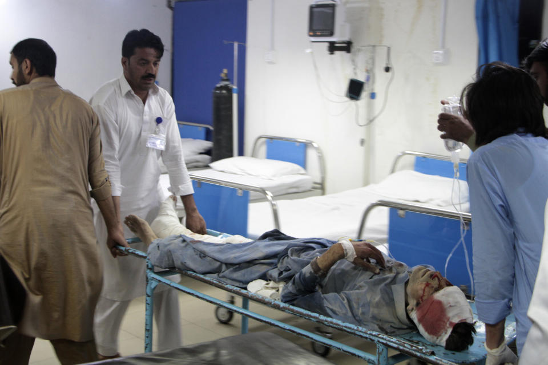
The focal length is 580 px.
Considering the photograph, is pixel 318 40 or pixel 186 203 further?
pixel 318 40

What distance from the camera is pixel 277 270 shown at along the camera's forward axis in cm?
236

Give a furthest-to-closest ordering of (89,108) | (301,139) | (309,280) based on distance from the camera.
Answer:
(301,139) > (89,108) > (309,280)

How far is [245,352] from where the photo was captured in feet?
4.35

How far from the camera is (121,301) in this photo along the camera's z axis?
2992mm

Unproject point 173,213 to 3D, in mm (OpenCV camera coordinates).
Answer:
(-541, 164, 3115)

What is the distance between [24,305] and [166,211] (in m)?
0.91

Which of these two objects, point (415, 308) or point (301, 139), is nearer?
point (415, 308)

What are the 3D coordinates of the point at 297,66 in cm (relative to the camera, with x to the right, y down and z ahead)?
(24, -117, 585)

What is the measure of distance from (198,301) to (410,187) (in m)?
1.87

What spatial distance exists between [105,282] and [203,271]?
2.56ft

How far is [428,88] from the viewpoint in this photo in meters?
4.94

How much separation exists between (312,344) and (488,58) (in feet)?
8.18

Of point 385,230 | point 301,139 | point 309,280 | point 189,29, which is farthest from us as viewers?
point 189,29

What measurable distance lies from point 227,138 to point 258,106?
565 mm

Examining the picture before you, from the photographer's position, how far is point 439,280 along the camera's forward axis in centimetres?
200

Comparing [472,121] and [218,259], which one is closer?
[472,121]

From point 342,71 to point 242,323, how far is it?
3012 mm

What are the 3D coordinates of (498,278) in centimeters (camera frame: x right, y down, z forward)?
(62, 26, 159)

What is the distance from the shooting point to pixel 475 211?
1643mm

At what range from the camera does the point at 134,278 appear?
3.03 meters

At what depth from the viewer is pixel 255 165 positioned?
218 inches

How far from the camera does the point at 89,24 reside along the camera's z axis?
6422mm
